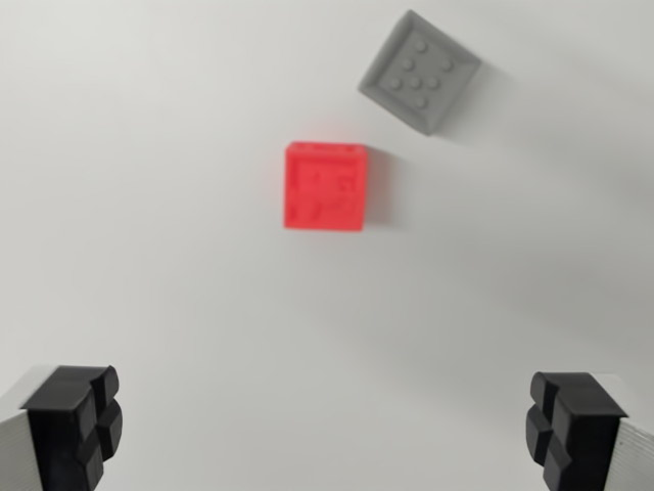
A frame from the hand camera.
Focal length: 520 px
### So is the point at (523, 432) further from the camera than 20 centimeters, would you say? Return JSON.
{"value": true}

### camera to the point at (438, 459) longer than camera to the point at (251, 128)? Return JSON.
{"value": true}

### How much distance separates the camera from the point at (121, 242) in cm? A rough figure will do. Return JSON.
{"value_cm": 41}

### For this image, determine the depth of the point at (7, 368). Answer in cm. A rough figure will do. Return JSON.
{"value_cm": 44}

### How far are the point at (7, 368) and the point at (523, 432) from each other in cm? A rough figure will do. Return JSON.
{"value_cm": 44}

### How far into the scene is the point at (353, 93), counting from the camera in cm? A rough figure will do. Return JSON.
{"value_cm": 38}

